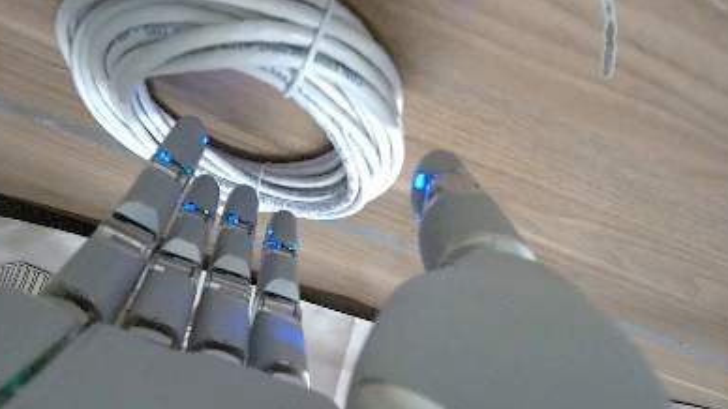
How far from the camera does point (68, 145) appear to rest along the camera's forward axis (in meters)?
0.273

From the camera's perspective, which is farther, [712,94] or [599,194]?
[599,194]

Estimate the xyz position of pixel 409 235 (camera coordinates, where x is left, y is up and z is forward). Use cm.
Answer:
(-3.0, -2.1, 30.4)

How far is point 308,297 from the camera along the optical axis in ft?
1.649

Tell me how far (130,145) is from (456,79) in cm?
16.5

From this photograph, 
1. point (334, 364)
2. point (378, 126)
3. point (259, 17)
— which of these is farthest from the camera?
point (334, 364)

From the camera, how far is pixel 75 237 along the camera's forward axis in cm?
40.5

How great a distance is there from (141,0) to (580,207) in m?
0.214

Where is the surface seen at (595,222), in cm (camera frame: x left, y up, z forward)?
(-11.8, -1.0, 24.2)

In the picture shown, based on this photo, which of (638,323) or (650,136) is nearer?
(650,136)

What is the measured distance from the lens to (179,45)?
13.1 centimetres

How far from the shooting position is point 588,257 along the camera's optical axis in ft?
0.930

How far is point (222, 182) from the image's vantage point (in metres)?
0.231

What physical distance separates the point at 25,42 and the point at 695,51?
26.0cm

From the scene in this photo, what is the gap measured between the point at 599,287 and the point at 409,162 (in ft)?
0.625

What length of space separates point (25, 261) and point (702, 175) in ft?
1.712

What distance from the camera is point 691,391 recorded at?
57.4 centimetres

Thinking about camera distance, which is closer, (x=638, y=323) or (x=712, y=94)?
(x=712, y=94)

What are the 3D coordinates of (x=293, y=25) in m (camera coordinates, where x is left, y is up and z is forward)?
(0.022, 0.049, 0.129)

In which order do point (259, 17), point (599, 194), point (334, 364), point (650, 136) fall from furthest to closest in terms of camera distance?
1. point (334, 364)
2. point (599, 194)
3. point (650, 136)
4. point (259, 17)

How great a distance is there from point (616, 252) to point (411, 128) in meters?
0.156

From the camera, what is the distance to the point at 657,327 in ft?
1.240

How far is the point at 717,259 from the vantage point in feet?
0.840
